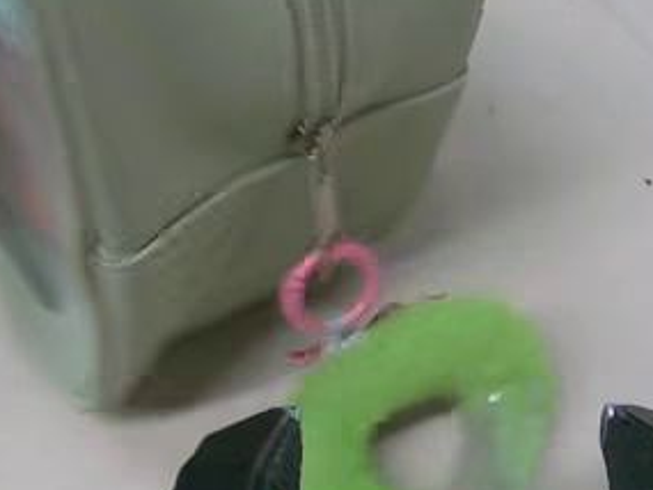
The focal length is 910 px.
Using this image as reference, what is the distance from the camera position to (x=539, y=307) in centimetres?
23.6

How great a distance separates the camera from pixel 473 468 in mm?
205

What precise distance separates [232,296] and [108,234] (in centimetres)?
4.2

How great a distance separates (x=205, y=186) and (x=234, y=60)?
2.5 centimetres

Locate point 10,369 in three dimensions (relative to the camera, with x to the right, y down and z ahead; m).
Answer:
(-0.075, 0.030, 0.216)

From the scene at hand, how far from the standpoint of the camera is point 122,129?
0.15m

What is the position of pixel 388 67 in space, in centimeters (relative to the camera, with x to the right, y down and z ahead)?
(1.2, -3.3, 17.6)

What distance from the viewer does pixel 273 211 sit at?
184mm

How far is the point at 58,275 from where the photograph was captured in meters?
0.18

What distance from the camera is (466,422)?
0.21 metres

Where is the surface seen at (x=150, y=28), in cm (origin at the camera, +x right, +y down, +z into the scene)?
(-2.7, -3.3, 14.4)

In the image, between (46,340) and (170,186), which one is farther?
(46,340)

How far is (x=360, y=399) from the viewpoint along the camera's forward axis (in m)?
0.20

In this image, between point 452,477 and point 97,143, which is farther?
point 452,477

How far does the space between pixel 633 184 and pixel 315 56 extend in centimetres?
14.2

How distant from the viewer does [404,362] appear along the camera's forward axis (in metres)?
0.21

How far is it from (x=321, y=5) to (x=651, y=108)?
0.17m

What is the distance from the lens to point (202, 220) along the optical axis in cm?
17.2

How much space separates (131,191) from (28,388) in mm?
79

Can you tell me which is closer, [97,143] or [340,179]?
[97,143]

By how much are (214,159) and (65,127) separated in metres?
0.03
